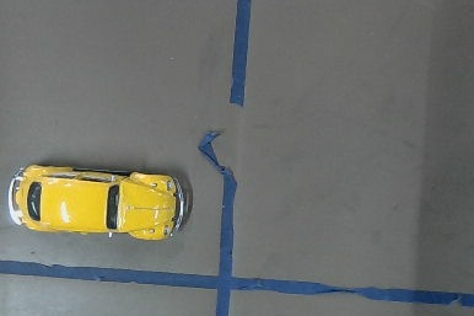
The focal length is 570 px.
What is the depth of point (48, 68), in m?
0.420
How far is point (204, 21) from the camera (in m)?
0.416
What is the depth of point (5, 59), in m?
0.419
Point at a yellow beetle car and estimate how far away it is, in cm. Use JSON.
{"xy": [48, 197], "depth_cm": 38.9}
